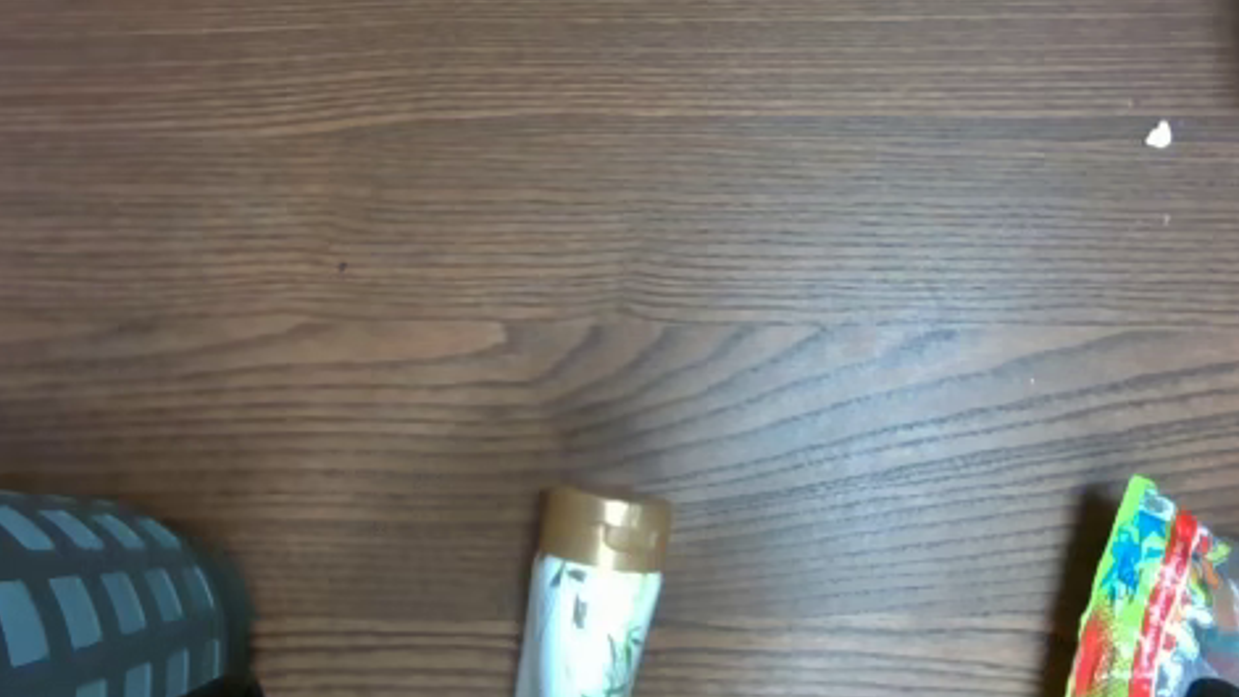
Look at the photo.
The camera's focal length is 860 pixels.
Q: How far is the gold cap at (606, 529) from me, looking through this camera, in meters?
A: I'd say 0.303m.
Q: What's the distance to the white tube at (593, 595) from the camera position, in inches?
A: The depth is 11.8in.
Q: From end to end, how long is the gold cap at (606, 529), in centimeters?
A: I'd guess 4.6cm.
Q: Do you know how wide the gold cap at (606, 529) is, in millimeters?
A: Maybe 27mm.
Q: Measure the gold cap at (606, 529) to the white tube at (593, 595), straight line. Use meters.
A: roughly 0.023m
